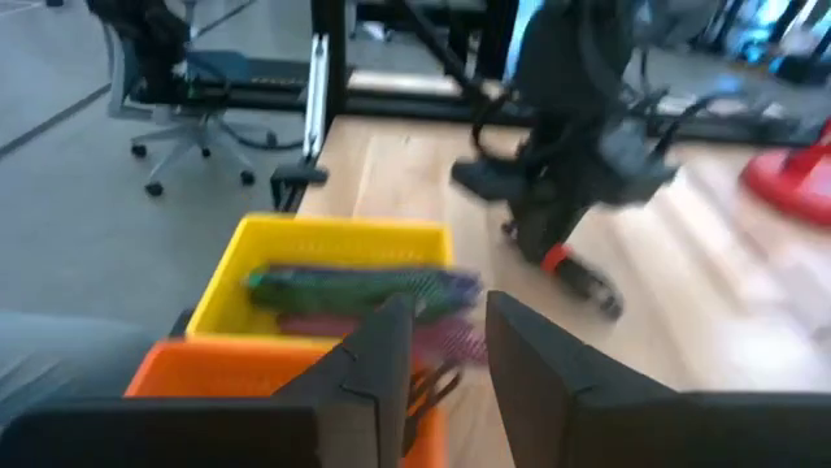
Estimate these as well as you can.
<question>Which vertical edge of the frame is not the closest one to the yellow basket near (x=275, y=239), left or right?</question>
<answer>Right.</answer>
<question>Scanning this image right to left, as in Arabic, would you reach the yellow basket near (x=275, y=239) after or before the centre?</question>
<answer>After.</answer>
